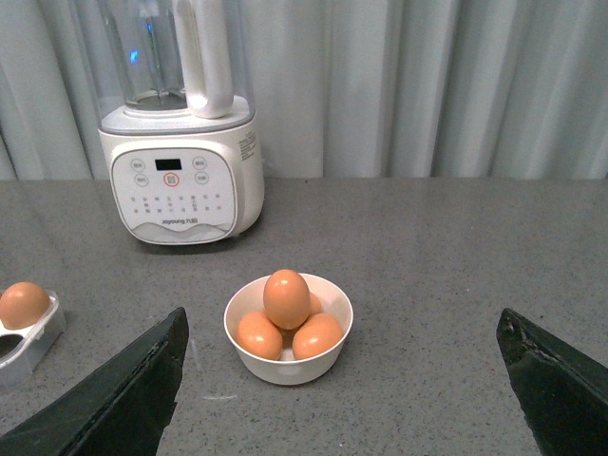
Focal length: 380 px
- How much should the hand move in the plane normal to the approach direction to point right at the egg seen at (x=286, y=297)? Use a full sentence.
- The sideways and vertical offset from the gripper's axis to the egg seen at (x=286, y=297) is 2.5 cm to the left and 14.5 cm down.
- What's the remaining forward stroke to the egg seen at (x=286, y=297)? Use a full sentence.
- The egg seen at (x=286, y=297) lies ahead of the gripper tips, along the gripper axis, by 18.3 cm.
